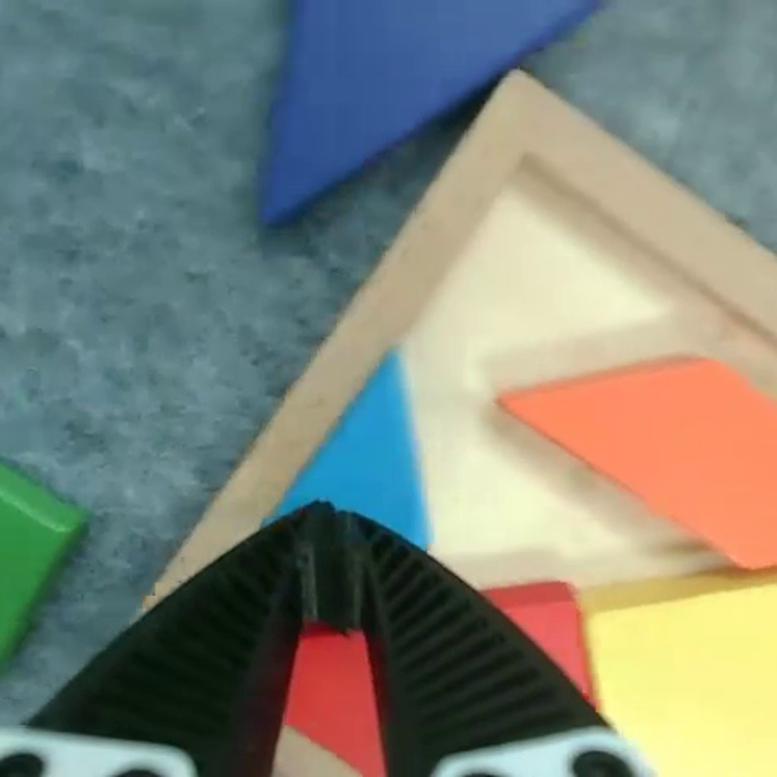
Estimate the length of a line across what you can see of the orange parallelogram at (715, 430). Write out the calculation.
Physical span ≈ 2.5 cm
Edge pixels: (661, 517), (747, 381)
Span in pixels = sqrt((747 - 661)^2 + (517 - 381)^2) = 161 px
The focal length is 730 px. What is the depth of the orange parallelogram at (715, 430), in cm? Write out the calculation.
Distance from the camera = focal length * physical span / span in pixels = 730 * 2.5 / 161 = 11.3 cm
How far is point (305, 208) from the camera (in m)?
0.119
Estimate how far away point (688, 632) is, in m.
0.121
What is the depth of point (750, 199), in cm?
11.9
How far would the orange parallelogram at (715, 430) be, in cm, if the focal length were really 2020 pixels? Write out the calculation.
Distance from the camera = focal length * physical span / span in pixels = 2020 * 2.5 / 161 = 31.4 cm
